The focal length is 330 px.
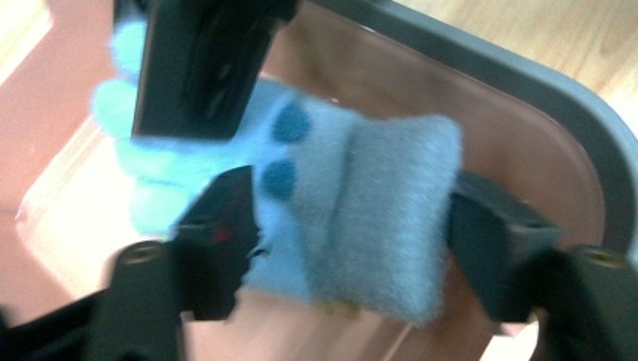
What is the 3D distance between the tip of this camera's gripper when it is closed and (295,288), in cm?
3.5

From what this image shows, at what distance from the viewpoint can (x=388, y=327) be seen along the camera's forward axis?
15.2 cm

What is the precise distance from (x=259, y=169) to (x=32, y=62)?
0.165 metres

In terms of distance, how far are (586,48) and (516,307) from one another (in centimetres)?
17.8

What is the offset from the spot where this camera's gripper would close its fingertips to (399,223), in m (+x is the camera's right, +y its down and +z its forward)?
(0.014, 0.005, -0.019)

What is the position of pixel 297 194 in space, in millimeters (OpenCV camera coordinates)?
(-7, 5, 112)

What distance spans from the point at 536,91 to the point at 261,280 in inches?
4.15

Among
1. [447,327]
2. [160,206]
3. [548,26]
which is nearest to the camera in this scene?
[160,206]

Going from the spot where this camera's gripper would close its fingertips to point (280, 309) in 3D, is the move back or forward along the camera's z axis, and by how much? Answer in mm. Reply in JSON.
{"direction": "forward", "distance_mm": 49}

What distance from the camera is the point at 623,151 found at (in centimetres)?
7.9

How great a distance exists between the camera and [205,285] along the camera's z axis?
0.072m

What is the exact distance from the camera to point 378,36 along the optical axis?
0.115 m

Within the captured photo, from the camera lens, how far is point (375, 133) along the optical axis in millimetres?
107

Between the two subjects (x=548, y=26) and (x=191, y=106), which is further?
(x=548, y=26)

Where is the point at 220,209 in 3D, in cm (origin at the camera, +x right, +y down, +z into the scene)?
(-2.2, 0.7, 7.4)

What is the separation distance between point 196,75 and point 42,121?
19.2cm

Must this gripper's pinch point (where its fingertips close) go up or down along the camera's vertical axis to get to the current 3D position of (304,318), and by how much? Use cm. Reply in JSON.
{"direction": "down", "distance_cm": 6.0}

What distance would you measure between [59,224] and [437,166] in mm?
224

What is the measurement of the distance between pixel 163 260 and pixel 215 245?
0.41 inches

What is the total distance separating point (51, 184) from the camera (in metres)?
0.209

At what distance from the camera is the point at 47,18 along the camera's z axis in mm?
176

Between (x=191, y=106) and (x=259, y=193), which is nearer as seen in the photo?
(x=191, y=106)

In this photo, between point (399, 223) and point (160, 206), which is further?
point (160, 206)

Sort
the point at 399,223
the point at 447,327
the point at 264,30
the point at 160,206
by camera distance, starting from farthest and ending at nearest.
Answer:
the point at 447,327 → the point at 160,206 → the point at 399,223 → the point at 264,30

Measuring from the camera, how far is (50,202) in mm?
206

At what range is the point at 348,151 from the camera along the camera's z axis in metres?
0.110

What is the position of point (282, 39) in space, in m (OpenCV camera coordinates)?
(-0.019, -0.072, 0.165)
